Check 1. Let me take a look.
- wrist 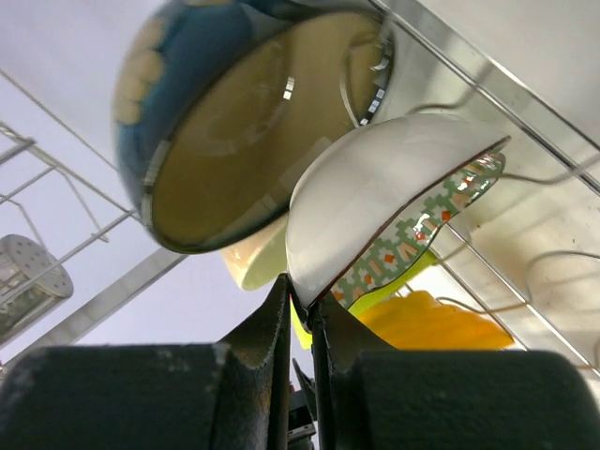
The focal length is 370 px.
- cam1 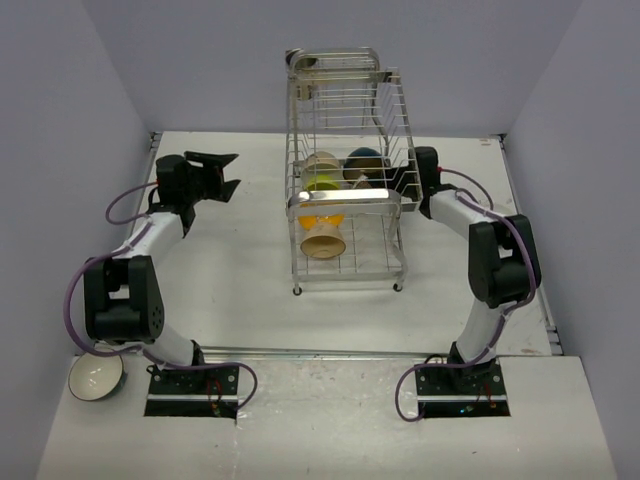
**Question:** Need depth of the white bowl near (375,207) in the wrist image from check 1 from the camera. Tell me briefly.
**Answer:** Depth: 4.3 inches.

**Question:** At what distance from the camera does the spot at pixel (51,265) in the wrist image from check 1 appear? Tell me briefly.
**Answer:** 11.8 inches, roughly.

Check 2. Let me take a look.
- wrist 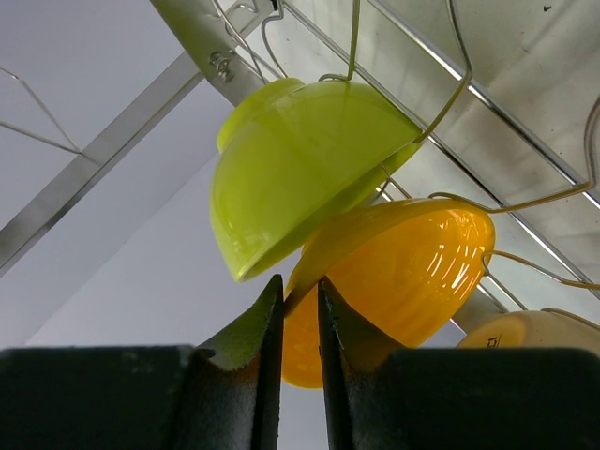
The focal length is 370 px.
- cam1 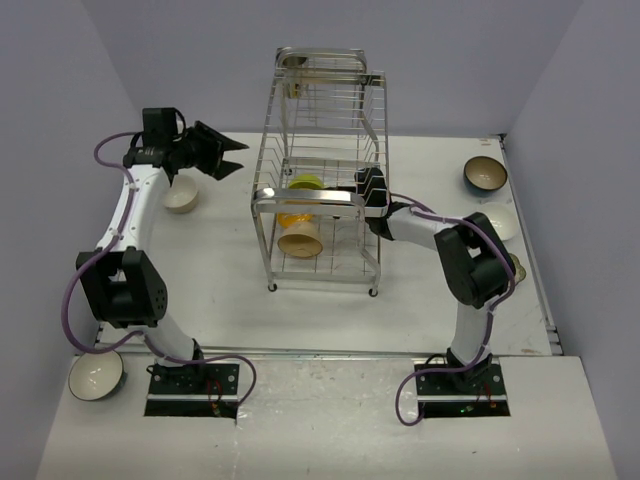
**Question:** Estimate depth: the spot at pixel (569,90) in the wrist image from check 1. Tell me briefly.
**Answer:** Somewhere near 5.4 inches.

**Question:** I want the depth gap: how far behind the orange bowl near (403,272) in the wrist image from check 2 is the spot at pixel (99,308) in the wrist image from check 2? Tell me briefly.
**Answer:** Around 20.7 inches deeper.

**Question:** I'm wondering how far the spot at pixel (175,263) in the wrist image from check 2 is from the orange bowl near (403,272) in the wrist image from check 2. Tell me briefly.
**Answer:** Close to 24.0 inches.

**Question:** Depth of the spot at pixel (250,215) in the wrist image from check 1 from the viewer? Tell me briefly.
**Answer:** Approximately 8.1 inches.

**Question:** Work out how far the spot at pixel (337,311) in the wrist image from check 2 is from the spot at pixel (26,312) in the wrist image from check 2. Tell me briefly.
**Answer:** About 31.4 inches apart.

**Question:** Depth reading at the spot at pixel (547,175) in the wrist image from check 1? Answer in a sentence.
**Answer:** It's 6.8 inches away.

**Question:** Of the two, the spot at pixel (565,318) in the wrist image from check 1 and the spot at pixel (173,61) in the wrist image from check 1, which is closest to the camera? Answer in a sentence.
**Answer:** The spot at pixel (173,61) in the wrist image from check 1 is closer.

